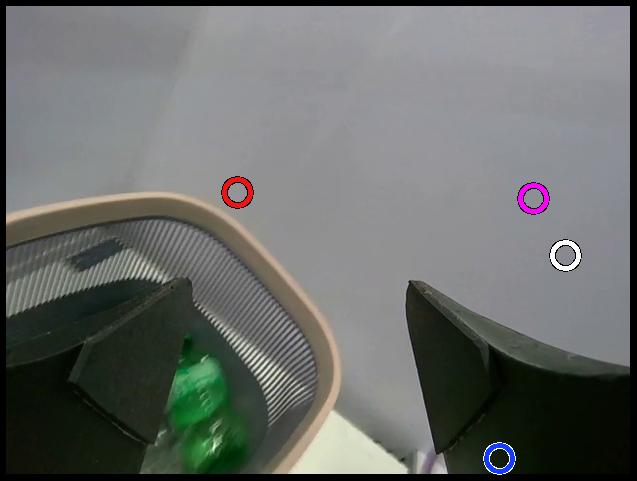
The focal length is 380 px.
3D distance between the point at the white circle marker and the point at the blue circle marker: 505 millimetres
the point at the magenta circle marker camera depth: 482 millimetres
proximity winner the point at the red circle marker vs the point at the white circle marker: the point at the white circle marker
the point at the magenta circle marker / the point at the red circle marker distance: 446 millimetres
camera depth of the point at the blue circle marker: 77 millimetres
